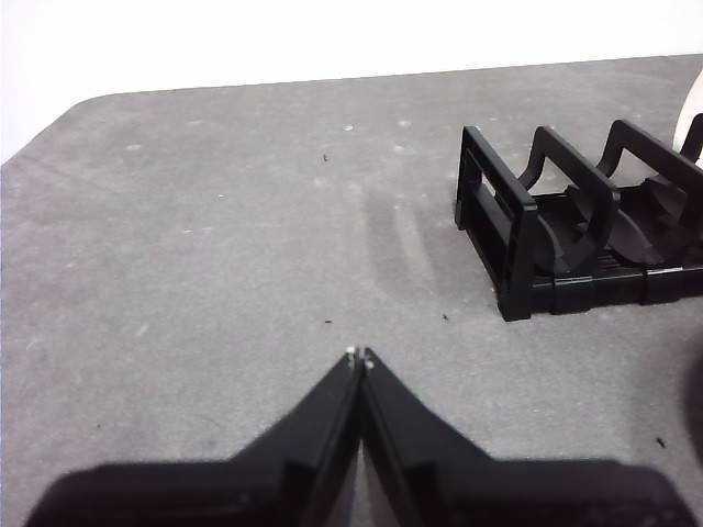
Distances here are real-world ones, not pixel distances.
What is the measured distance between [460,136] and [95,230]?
1.199ft

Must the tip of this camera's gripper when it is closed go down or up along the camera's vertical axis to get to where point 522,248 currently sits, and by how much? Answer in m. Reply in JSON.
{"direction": "up", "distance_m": 0.036}

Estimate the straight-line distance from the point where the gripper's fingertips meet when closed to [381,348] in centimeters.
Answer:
15.8

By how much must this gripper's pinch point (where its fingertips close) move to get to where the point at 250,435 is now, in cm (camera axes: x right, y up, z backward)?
(-5.3, -5.7, -11.3)

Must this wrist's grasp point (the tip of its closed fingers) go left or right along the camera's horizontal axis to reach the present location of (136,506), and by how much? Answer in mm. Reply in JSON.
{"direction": "left", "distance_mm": 23}

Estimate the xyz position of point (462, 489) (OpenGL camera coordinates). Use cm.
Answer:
(1.1, -2.4, -5.3)

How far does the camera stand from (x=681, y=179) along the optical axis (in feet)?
0.974

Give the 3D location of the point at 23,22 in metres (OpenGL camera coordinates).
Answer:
(-0.452, 0.326, -0.668)

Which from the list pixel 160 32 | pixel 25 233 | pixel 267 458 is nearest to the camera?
pixel 267 458

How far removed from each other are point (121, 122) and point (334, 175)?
0.315 metres

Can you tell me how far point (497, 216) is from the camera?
1.073 feet

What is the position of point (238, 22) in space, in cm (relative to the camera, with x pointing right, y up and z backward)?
(-16.6, 33.3, -69.0)

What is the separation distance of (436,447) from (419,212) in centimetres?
34.1

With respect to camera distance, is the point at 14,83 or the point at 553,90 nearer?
the point at 553,90

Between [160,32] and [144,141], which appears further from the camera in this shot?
[160,32]

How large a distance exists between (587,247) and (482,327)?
0.252ft

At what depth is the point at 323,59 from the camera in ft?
2.382

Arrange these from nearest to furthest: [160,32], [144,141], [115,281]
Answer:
[115,281], [144,141], [160,32]

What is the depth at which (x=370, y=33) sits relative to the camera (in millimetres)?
710

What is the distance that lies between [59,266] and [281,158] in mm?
227

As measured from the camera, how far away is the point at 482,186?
0.363 meters

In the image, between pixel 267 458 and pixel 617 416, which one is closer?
pixel 267 458

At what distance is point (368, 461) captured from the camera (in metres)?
0.121

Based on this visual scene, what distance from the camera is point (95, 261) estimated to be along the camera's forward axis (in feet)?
1.215

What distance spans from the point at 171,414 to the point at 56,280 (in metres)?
0.166

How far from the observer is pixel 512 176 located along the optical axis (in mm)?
288

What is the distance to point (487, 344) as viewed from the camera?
289 millimetres
